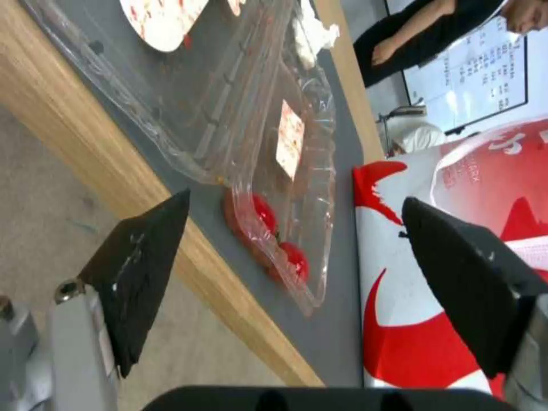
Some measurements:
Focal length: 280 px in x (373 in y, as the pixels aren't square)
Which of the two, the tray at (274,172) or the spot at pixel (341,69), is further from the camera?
Of the tray at (274,172) and the spot at pixel (341,69), the more distant from the viewpoint is the spot at pixel (341,69).

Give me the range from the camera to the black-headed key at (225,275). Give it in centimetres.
I can't find the black-headed key in this picture.

